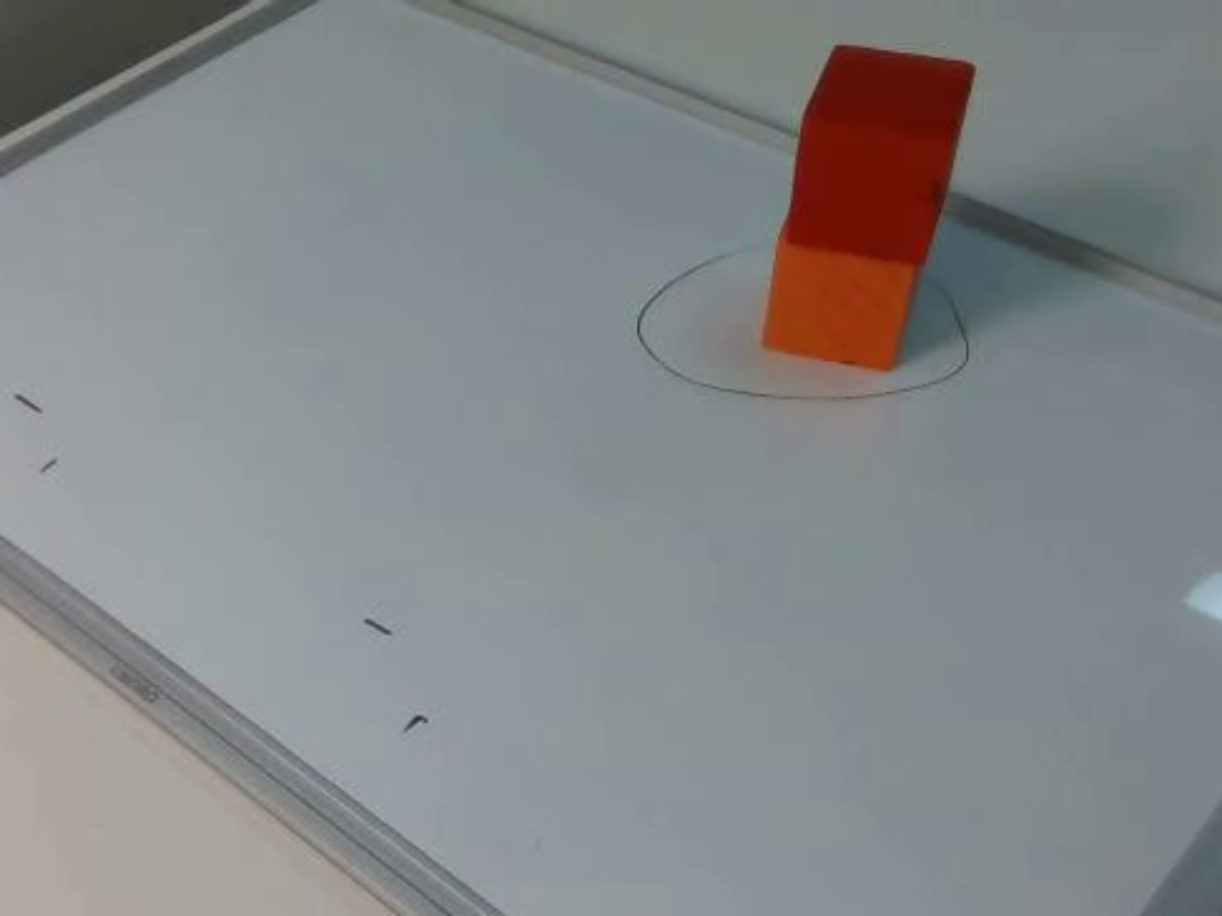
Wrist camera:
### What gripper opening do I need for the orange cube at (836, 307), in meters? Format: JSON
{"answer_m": 0.049}

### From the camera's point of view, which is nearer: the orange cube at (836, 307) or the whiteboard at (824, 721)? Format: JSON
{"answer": "whiteboard"}

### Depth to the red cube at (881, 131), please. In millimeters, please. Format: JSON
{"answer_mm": 507}

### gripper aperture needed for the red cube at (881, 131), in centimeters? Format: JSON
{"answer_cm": 5.0}

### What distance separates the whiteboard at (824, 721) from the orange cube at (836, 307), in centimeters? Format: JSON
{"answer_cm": 17.1}

